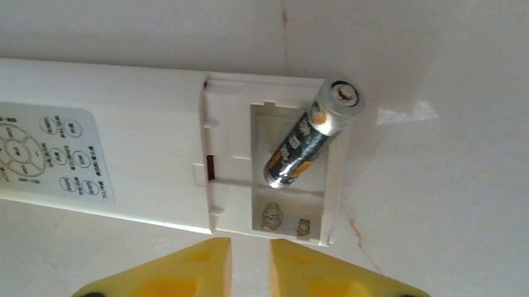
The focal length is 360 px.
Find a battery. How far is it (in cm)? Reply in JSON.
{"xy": [338, 101], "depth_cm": 8.5}
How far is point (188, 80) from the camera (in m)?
0.099
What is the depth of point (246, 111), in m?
0.095
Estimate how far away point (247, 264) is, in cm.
14.3
